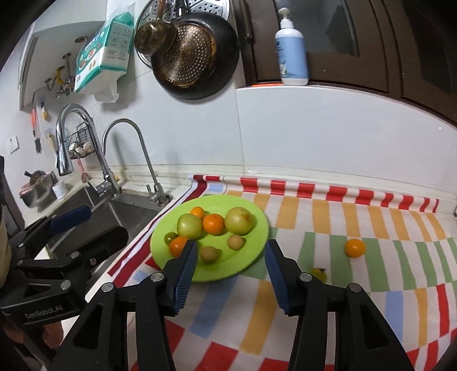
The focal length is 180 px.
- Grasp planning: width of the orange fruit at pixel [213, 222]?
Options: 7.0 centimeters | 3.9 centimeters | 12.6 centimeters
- 3.9 centimeters
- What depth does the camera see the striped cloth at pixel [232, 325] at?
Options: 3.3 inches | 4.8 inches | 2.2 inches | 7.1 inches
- 7.1 inches
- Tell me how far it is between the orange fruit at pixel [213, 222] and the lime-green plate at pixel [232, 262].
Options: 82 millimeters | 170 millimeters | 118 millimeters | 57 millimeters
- 82 millimeters
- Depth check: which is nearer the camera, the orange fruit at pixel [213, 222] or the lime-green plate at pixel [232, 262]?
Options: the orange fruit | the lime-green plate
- the lime-green plate
